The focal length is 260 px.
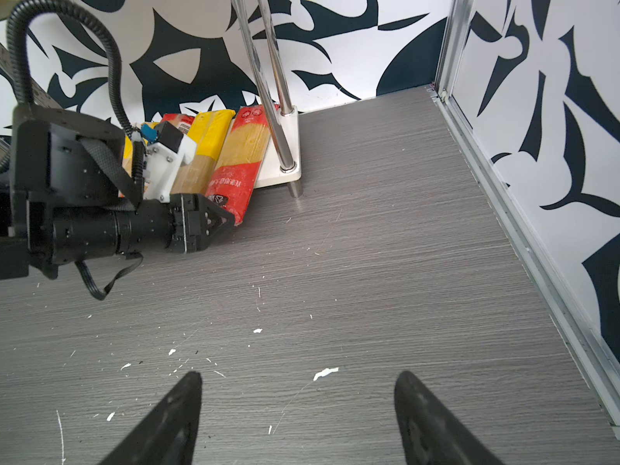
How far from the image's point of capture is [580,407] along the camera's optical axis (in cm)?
27.8

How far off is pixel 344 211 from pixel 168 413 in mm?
413

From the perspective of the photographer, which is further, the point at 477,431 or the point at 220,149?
the point at 220,149

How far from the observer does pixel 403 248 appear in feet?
1.336

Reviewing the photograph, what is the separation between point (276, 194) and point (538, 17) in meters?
0.461

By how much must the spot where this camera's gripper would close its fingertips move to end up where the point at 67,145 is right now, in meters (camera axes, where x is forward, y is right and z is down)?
(0.101, -0.183, -0.115)

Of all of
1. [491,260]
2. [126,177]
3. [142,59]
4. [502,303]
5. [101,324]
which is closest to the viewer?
[126,177]

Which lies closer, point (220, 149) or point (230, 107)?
point (220, 149)

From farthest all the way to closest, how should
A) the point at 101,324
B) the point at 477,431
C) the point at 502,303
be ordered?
1. the point at 101,324
2. the point at 502,303
3. the point at 477,431

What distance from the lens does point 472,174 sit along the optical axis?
0.461m

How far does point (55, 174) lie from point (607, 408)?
0.551m

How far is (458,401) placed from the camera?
29.7cm

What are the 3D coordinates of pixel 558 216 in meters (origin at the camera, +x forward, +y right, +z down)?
(0.378, 0.351, -0.021)

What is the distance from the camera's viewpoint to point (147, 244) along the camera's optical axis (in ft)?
0.907

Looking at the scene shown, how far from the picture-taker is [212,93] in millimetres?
634

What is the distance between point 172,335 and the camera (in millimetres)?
393

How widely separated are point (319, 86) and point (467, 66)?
313 millimetres

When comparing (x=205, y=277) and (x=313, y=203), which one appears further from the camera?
(x=313, y=203)

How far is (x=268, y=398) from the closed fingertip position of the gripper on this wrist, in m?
0.282

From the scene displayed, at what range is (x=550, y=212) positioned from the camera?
1.285 feet

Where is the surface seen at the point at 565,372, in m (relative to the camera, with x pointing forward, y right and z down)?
(0.295, 0.283, 0.144)

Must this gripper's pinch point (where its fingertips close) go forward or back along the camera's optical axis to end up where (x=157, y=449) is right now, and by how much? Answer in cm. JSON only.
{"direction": "back", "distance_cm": 2.9}

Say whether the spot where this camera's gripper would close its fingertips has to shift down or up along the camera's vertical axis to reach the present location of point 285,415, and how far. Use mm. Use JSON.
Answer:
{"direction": "down", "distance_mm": 159}

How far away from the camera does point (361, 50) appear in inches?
22.78

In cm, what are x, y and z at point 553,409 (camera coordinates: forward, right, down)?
(28.1, 25.6, 17.4)

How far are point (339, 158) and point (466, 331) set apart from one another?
1.180 ft

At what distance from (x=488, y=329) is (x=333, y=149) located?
40.0cm
